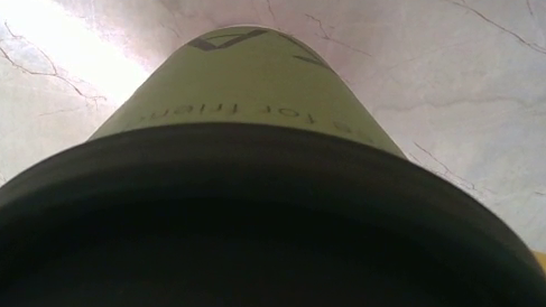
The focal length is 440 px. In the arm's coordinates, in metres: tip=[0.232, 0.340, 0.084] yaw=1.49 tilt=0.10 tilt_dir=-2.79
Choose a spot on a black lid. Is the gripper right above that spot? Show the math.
Black lid: at (223, 270)
Where the gripper would land: (231, 117)
Offset right in the image: about 0.002 m
Offset up in the image: about 0.028 m, ignoring height (the point only appears below the landing spot because of the viewpoint)
Image right, in the arm's axes = (cos(yaw), sin(yaw)) = (cos(1.49), sin(1.49)) = (0.081, 0.997)
Image up, in the arm's axes = (-sin(yaw), cos(yaw)) = (-0.997, 0.081)
Move = offset right * image right + offset up * image up = 0.002 * (0.081, 0.997) + 0.028 * (-0.997, 0.081) = (-0.028, 0.004) m
Goal = tip + move = (0.232, 0.340) + (-0.028, 0.004) = (0.204, 0.344) m
Distance to move = sqrt((-0.028)^2 + 0.004^2) = 0.028 m
Lined up (within 0.02 m)? 0.028 >= 0.02, so no
